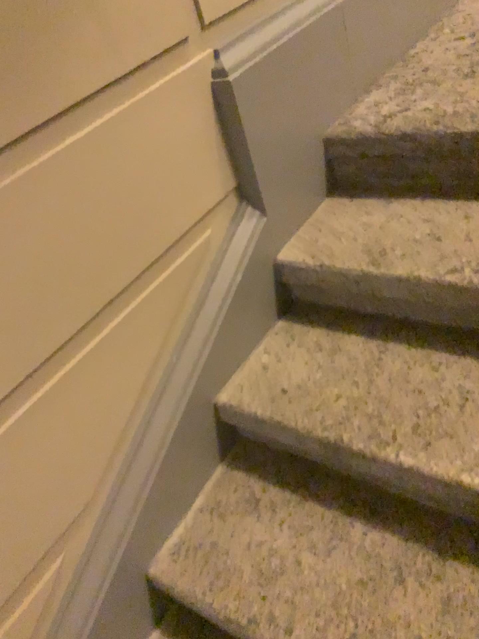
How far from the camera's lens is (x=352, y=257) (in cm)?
119

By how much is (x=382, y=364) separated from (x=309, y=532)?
37cm

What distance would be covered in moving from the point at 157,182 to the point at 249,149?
0.80ft

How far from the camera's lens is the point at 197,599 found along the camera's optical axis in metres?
1.03

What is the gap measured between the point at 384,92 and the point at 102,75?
34.9 inches

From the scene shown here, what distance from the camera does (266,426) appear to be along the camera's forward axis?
112 cm

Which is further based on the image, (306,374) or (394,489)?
(306,374)

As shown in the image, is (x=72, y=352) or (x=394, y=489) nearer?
(x=72, y=352)

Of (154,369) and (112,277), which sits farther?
(154,369)

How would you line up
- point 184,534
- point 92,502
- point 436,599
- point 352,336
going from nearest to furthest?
point 436,599
point 92,502
point 184,534
point 352,336

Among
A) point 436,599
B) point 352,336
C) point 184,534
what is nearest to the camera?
point 436,599

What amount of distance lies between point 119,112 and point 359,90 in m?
0.85

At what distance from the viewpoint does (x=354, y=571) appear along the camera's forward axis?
38.1 inches

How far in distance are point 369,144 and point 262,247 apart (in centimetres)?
38

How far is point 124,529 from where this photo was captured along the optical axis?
3.44 feet

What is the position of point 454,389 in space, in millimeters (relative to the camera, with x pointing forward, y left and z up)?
(1028, -414, -147)

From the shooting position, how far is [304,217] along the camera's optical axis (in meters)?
1.38

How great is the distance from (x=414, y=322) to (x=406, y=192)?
1.17 ft

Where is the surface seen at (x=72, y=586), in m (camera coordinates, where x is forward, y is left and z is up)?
(1.01, 0.31, -0.51)

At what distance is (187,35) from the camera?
102cm

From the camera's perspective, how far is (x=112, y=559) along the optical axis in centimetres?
103

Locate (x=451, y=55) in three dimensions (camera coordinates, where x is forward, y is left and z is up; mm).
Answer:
(1570, -625, 755)

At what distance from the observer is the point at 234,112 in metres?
1.10
